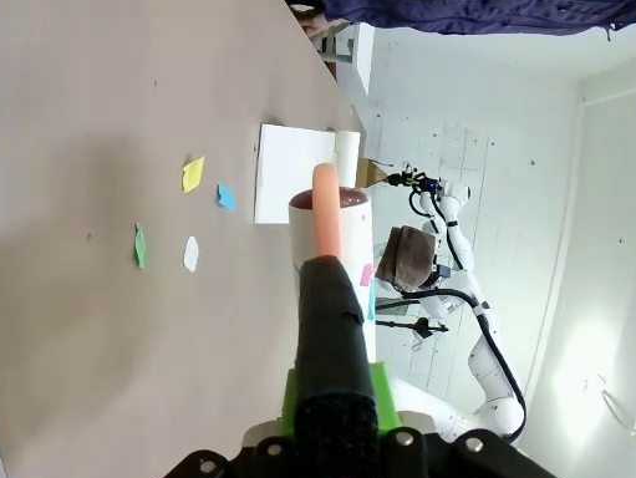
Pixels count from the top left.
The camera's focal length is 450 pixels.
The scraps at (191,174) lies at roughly 0.30 m from the camera.
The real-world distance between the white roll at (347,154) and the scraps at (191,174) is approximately 0.22 m.
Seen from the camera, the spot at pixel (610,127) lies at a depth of 3.10 m.
